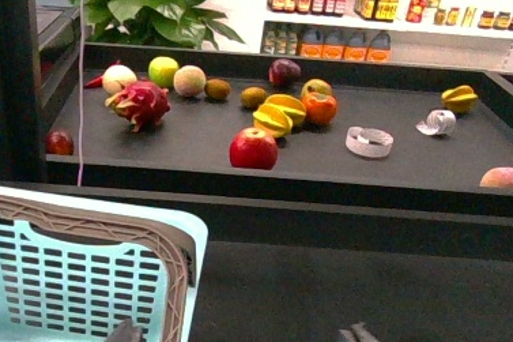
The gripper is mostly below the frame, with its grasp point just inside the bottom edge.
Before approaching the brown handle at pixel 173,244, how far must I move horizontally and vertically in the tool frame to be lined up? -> The gripper should go 2 cm to the left and 11 cm down.
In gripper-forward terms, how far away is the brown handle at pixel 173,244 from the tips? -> 21 cm or so.
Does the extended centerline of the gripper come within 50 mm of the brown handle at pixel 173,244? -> Nope.
